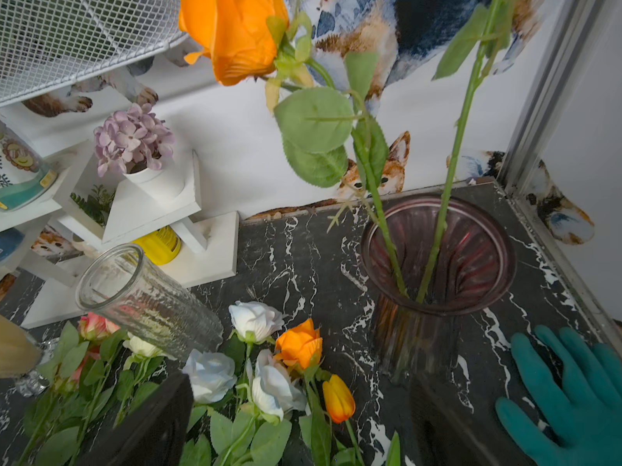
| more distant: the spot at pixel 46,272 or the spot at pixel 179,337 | The spot at pixel 46,272 |
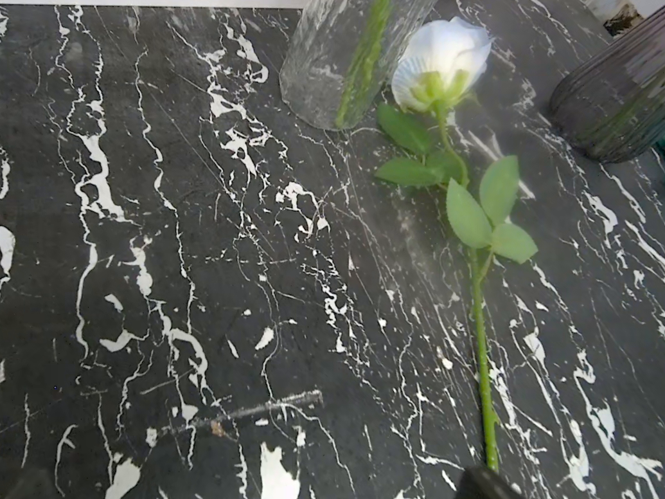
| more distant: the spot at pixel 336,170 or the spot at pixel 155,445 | The spot at pixel 336,170 |
